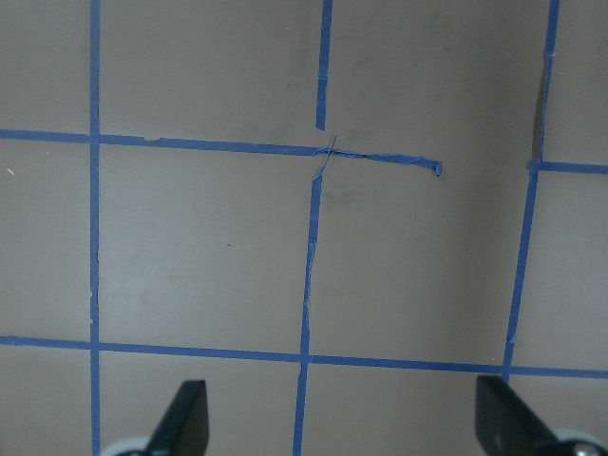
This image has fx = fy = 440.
[INFO] nearer the camera, the spot at pixel 39,395 or the spot at pixel 495,394: spot at pixel 495,394
[INFO] depth at the spot at pixel 208,113 (centimeters): 46.7
[INFO] the spot at pixel 290,394 distance from the spot at pixel 389,244 (centimeters): 20.9
